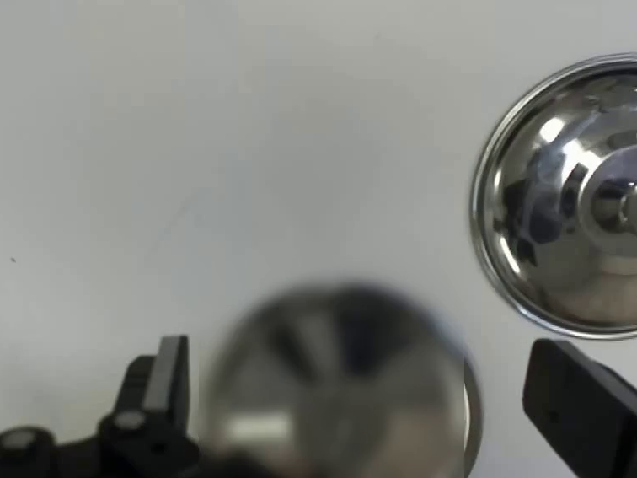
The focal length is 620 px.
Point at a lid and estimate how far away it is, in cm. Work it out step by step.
Position in the image: (337, 400)
Opposite edges: (226, 345), (477, 442)
Size in pixels = √((477 - 226)² + (442 - 345)²) = 269 px
Real size ≈ 9.8 cm
Depth = focal length × real size / size in pixels = 620 × 9.8 / 269 = 22.6 cm
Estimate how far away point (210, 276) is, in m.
0.22
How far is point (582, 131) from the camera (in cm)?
20.5
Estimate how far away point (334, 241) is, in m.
0.22
